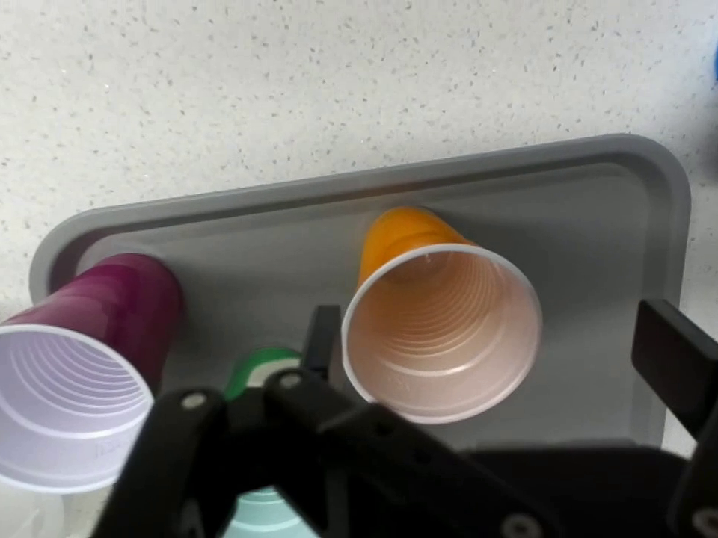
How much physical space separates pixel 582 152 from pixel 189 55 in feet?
0.769

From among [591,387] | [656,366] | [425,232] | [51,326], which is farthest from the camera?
[591,387]

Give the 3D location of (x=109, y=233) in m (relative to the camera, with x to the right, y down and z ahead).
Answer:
(-0.150, -0.022, 0.337)

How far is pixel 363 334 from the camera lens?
273 millimetres

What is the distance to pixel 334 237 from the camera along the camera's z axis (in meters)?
0.350

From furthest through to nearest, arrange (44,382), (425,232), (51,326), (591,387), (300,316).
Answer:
1. (591,387)
2. (300,316)
3. (44,382)
4. (425,232)
5. (51,326)

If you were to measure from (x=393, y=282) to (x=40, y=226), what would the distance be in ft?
0.715

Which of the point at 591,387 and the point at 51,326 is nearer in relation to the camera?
the point at 51,326

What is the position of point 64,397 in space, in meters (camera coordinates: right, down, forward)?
(-0.158, 0.069, 0.302)

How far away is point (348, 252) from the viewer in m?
0.355

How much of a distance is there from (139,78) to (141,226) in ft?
0.276

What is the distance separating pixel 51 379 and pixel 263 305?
12.5cm

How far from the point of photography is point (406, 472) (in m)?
0.081

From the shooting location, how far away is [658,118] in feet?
1.092

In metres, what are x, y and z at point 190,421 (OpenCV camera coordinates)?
(-0.031, 0.028, 0.101)

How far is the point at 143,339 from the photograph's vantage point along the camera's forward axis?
0.273 metres

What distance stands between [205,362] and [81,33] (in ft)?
0.696

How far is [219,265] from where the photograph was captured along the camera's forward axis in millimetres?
353

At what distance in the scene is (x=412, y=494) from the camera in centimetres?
7.8

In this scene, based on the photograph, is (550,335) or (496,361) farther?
(550,335)

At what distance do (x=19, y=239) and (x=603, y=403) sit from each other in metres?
0.423

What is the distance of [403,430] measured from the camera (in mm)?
90

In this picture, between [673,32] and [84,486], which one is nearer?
[84,486]
